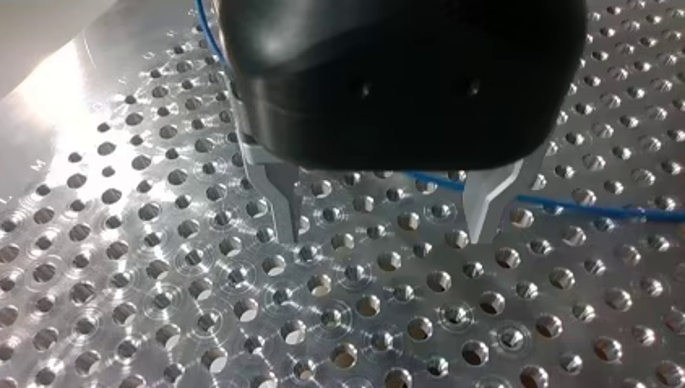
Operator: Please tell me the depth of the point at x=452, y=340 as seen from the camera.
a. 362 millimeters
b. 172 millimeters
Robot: b
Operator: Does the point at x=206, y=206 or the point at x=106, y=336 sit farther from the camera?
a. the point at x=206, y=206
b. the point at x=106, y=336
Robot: a
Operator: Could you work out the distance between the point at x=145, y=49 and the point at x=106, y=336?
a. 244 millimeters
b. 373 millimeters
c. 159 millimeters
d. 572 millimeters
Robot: c
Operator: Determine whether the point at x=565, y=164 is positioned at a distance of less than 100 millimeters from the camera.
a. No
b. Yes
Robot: a
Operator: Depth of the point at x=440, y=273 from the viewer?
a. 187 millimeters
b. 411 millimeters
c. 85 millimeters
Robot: a
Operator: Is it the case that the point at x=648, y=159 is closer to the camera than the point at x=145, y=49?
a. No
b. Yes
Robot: b
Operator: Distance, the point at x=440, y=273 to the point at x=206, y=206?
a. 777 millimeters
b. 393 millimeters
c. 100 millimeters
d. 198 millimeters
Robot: c
